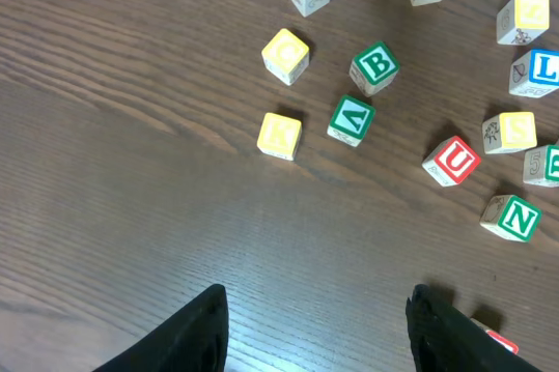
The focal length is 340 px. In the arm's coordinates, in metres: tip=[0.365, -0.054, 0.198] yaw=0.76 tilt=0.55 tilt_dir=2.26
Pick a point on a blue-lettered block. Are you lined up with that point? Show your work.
Blue-lettered block: pixel (537, 76)
Where the gripper would land: (305, 245)
Gap right in the picture ≈ 0.194 m
Gap up in the picture ≈ 0.146 m
Picture right, in the arm's axes = (cos(yaw), sin(yaw)) = (cos(0.76), sin(0.76)) = (0.725, 0.689)
Picture up, in the arm's axes = (-sin(yaw), cos(yaw)) = (-0.689, 0.725)
Move = gap right × picture right + gap up × picture up = 0.194 × (0.725, 0.689) + 0.146 × (-0.689, 0.725) = (0.040, 0.240) m
New position = tip + move = (0.365, -0.054) + (0.040, 0.240) = (0.405, 0.186) m
Distance to move = √(0.040² + 0.240²) = 0.243 m
Lined up (within 0.02 m)? 0.243 ≥ 0.02, so no
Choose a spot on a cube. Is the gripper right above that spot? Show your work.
Cube: pixel (376, 66)
Where the gripper would land: (305, 245)
Gap right in the picture ≈ 0.058 m
Gap up in the picture ≈ 0.151 m
Picture right, in the arm's axes = (cos(yaw), sin(yaw)) = (cos(0.76), sin(0.76)) = (0.725, 0.689)
Picture up, in the arm's axes = (-sin(yaw), cos(yaw)) = (-0.689, 0.725)
Move = gap right × picture right + gap up × picture up = 0.058 × (0.725, 0.689) + 0.151 × (-0.689, 0.725) = (-0.062, 0.149) m
New position = tip + move = (0.365, -0.054) + (-0.062, 0.149) = (0.303, 0.095) m
Distance to move = √((-0.062)² + 0.149²) = 0.161 m
Lined up (within 0.02 m)? 0.161 ≥ 0.02, so no
